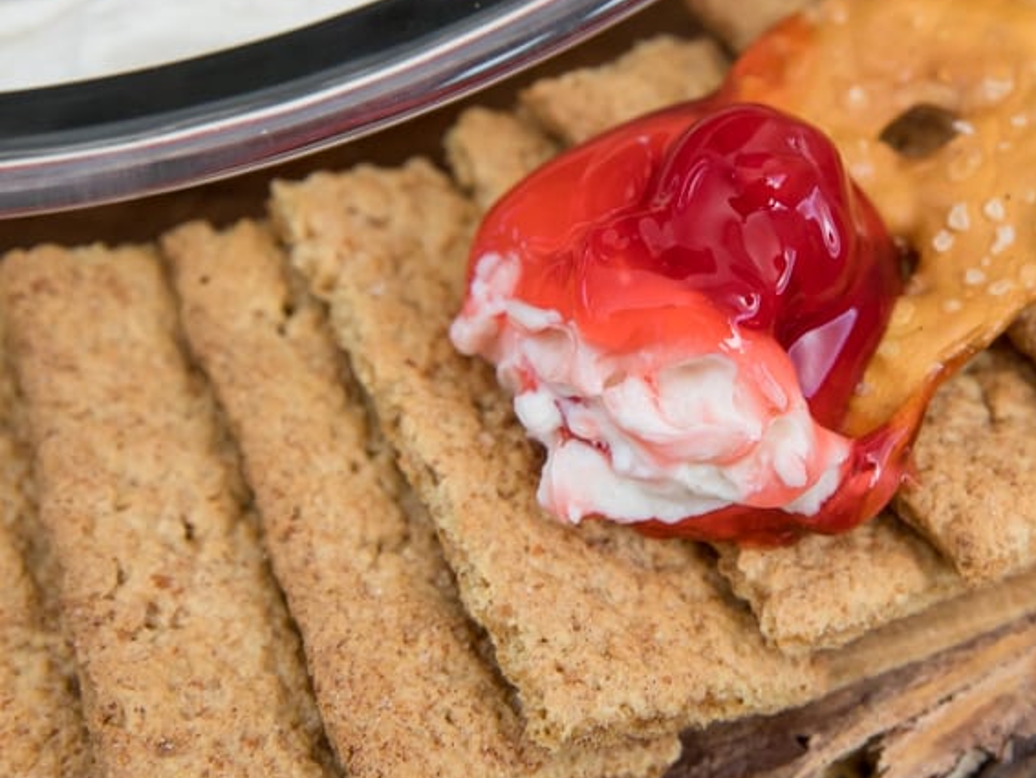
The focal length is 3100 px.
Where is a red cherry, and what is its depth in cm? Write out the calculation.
Location: (771, 240)
Edge pixels: (670, 147), (875, 345)
Span in the image = sqrt((875 - 670)^2 + (345 - 147)^2) = 285 px
Real span: about 2.4 cm
Distance from the camera = focal length * real span / span in the image = 3100 * 2.4 / 285 = 26.1 cm
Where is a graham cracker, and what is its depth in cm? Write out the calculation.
Location: (883, 551)
Edge pixels: (592, 70), (956, 586)
Span in the image = sqrt((956 - 592)^2 + (586 - 70)^2) = 631 px
Real span: about 5.4 cm
Distance from the camera = focal length * real span / span in the image = 3100 * 5.4 / 631 = 26.5 cm
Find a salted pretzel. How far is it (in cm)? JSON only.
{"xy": [793, 255], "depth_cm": 25.5}
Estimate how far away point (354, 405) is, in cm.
28.1
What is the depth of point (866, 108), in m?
0.28
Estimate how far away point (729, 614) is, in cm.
26.4
